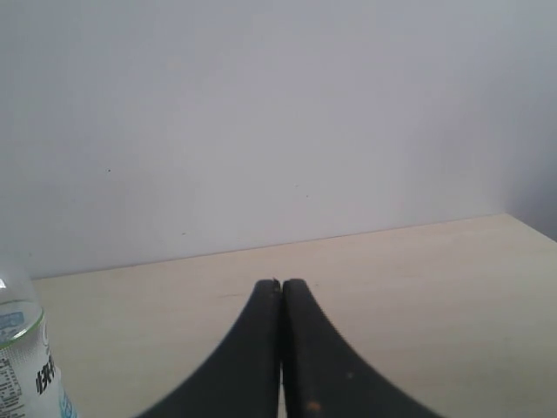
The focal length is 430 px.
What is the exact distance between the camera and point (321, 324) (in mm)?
92

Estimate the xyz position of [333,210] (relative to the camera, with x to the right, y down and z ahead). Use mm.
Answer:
(94, 34, 716)

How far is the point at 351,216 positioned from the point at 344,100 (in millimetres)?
199

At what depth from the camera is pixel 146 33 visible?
57.5cm

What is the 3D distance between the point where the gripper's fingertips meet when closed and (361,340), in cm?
39.7

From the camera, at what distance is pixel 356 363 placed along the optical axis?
77 mm

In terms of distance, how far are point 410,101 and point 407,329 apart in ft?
1.10

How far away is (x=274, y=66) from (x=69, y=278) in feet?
1.54

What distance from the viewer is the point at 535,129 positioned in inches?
27.06

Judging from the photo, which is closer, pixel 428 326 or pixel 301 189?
pixel 428 326

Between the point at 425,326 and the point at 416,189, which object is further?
the point at 416,189

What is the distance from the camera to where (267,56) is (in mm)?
602

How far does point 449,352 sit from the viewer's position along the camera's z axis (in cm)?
45.1

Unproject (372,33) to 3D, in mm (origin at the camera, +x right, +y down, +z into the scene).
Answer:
(133, -218, 602)

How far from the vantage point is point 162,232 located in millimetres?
704

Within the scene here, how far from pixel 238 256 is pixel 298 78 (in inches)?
11.75

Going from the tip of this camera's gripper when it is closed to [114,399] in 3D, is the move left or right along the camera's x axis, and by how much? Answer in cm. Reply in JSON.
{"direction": "left", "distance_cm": 16.7}

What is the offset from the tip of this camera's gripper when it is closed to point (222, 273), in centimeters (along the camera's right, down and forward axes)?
(-8.6, 9.5, 53.6)

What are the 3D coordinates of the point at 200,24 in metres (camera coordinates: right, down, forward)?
(-0.102, -0.220, 0.575)

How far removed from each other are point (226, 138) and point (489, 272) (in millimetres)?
415

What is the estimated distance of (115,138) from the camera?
632 mm

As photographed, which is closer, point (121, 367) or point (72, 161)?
point (121, 367)

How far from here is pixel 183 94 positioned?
61.4 centimetres

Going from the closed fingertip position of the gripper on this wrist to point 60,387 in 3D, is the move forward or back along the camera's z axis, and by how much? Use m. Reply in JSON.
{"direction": "forward", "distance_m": 0.231}

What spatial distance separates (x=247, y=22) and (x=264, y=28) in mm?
23
